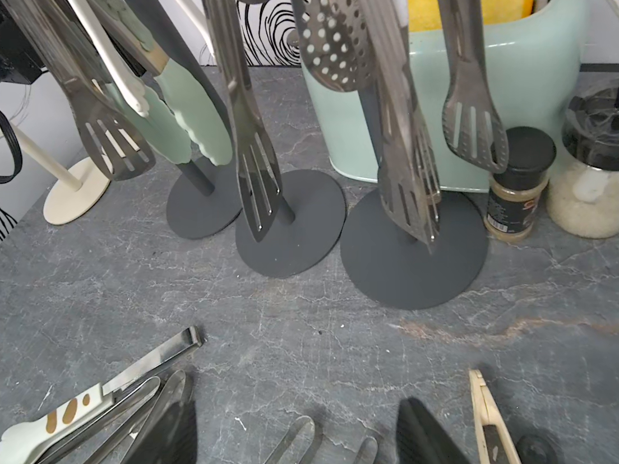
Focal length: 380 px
You're trying to reach the spice jar at pixel (516, 187). Move left or right?
a. left
b. right
b. right
Give the along-axis distance from the fingertip plane to the spice jar at pixel (516, 187).
a. 53.8 cm
b. 11.8 cm
c. 19.6 cm
d. 32.5 cm
c. 19.6 cm
